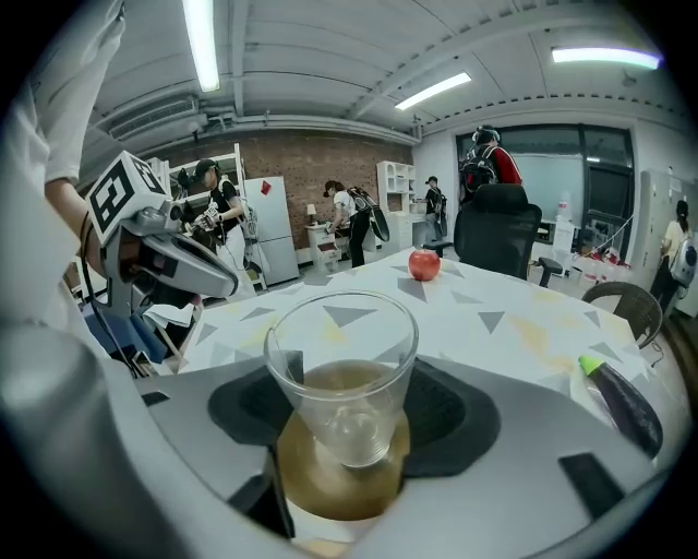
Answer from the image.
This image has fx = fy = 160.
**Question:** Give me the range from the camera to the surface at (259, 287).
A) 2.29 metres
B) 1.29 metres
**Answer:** A) 2.29 metres

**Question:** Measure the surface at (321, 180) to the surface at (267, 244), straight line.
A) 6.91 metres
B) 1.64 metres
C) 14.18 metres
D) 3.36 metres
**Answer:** B) 1.64 metres

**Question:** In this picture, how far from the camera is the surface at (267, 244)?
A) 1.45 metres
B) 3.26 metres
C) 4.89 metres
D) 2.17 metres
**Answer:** D) 2.17 metres

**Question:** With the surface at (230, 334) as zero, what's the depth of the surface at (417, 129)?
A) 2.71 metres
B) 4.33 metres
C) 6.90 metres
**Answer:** A) 2.71 metres

